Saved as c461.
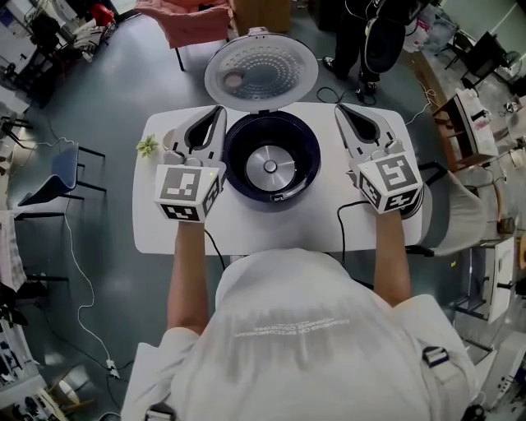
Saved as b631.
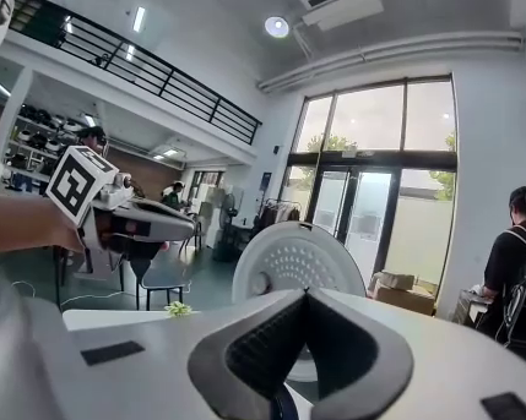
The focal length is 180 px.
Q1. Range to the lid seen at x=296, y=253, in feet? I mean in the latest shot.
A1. 1.0 feet

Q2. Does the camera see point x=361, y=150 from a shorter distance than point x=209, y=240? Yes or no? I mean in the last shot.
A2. Yes

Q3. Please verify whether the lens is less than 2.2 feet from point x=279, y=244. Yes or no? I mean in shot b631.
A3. Yes

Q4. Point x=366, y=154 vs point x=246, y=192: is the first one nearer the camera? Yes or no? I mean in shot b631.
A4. Yes

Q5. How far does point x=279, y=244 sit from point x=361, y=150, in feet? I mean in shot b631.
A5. 11.3 feet

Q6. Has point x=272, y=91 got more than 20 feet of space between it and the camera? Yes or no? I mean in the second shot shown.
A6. No

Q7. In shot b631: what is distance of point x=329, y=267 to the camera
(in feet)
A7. 0.8 feet

